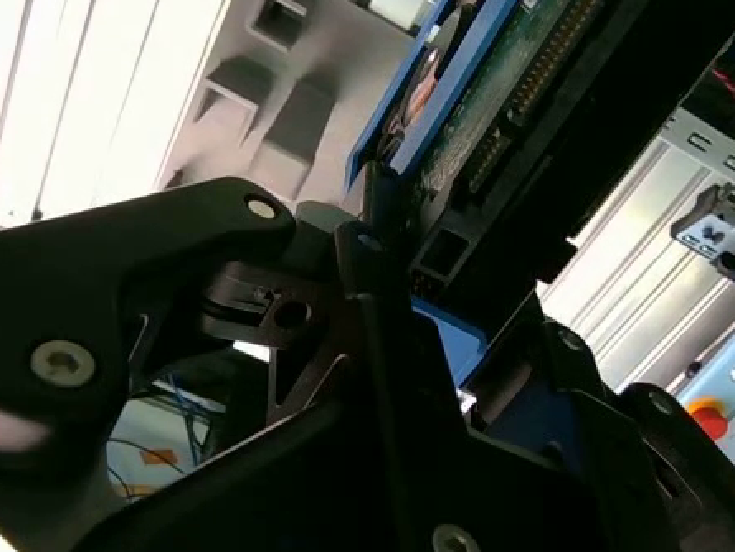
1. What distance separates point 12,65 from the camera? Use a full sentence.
Judging by eye, point 12,65 is 470 mm from the camera.
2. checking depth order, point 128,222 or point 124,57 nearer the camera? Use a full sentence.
Weighing point 128,222 against point 124,57 for camera distance, the nearer is point 128,222.
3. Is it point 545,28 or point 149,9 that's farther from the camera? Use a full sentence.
Depth comparison of point 545,28 and point 149,9: the farther is point 149,9.
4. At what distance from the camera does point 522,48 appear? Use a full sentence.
From the viewpoint of this photo, point 522,48 is 121 mm away.
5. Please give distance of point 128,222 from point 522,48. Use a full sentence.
The segment joining point 128,222 and point 522,48 has a length of 77 mm.
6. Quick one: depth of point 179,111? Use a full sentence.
Along the camera's viewing axis, point 179,111 is 479 mm out.
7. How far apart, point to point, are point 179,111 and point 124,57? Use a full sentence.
The vector from point 179,111 to point 124,57 has a length of 51 mm.
